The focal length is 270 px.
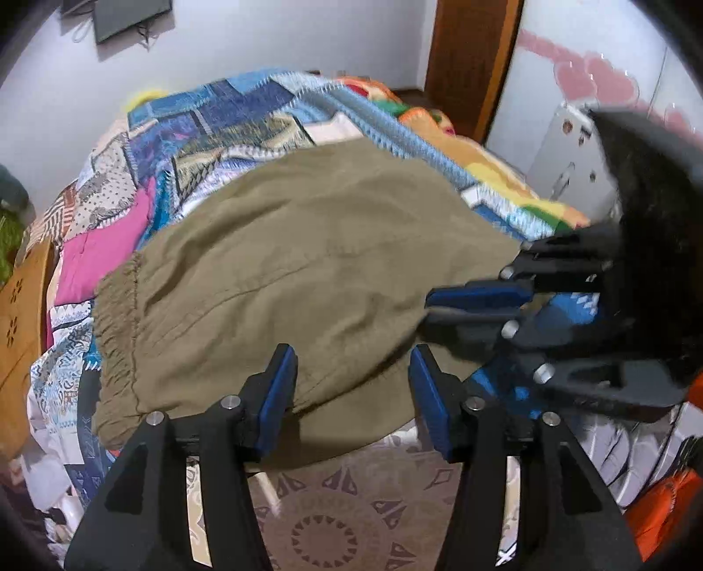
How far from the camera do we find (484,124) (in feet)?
3.759

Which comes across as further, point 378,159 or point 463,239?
point 378,159

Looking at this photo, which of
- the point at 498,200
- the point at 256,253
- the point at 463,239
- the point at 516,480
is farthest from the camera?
the point at 498,200

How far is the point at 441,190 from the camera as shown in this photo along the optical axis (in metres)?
0.257

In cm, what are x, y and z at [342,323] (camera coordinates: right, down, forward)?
(-0.6, 2.1, 13.8)

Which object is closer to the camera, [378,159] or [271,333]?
[271,333]

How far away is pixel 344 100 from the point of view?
470 millimetres

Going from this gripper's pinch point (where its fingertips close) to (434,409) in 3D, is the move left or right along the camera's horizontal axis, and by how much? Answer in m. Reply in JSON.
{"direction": "right", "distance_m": 0.026}

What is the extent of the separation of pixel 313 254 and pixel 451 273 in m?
0.095

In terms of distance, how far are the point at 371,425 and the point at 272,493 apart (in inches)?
2.40

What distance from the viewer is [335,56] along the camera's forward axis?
1354mm

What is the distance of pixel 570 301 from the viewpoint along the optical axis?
210 millimetres

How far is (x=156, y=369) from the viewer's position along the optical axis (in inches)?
4.48

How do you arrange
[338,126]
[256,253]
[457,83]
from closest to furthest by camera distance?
[256,253]
[338,126]
[457,83]

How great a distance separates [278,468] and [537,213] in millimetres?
407

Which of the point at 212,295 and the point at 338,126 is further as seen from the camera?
the point at 338,126

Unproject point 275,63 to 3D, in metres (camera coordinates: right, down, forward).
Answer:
(-0.467, -1.316, 1.173)

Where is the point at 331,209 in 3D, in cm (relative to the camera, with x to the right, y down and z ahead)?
(-1.6, -5.5, 19.7)

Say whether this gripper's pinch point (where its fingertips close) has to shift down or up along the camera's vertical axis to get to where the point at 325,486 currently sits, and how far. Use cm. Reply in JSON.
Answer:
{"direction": "down", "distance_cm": 5.8}

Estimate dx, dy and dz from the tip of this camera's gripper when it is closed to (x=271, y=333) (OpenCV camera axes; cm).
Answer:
(-4.2, -0.9, 0.3)

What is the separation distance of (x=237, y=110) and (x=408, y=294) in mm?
620

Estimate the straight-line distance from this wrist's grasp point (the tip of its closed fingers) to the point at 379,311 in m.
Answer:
0.029

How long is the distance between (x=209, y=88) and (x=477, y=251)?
804 mm

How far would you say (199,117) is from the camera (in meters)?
0.489

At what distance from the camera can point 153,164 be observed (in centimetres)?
42.6

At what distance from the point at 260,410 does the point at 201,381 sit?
0.069m

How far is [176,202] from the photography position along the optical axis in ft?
0.982
